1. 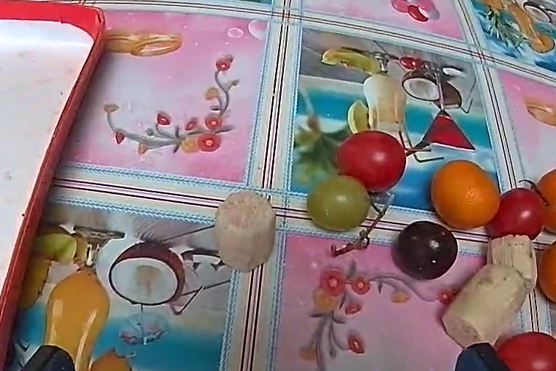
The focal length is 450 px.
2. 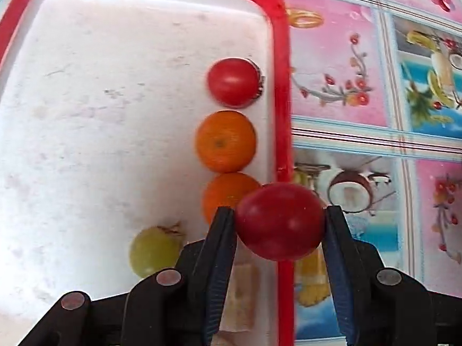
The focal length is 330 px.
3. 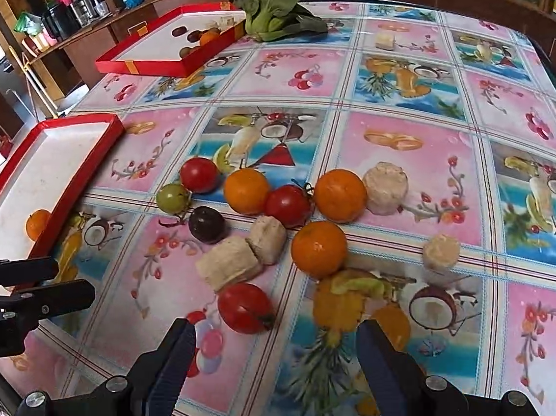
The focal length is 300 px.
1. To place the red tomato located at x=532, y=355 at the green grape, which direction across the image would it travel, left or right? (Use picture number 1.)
Left.
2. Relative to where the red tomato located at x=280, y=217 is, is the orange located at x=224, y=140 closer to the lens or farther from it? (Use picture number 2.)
Farther.
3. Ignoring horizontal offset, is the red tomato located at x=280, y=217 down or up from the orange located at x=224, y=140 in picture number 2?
Down.
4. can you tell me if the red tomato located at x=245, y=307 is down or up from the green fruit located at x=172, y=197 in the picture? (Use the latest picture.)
Down.
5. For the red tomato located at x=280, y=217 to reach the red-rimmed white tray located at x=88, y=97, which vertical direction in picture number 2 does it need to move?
Up.
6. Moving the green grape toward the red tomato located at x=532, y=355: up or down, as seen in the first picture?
Down.
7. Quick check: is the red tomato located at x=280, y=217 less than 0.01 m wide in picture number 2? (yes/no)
No.
